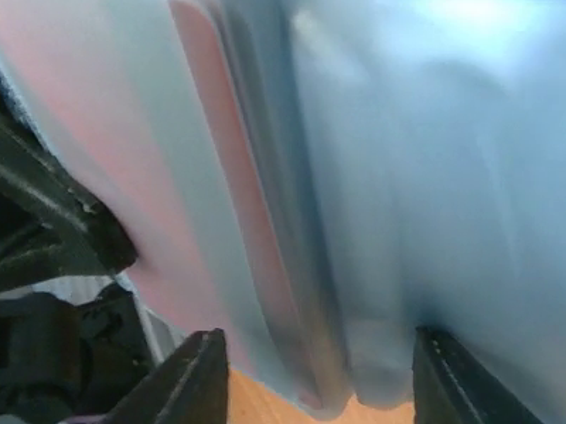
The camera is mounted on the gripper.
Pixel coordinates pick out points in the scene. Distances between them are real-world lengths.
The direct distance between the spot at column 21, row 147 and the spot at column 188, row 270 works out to 4.5 cm.
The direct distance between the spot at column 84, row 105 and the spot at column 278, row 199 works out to 3.6 cm.
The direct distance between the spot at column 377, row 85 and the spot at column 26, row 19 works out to 5.3 cm.
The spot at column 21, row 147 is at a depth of 11.6 cm.
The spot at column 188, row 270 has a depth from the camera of 10.5 cm.
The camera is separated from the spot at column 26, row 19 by 8.0 cm.
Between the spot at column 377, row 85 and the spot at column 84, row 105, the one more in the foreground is the spot at column 377, row 85.
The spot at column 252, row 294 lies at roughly 9.5 cm from the camera.
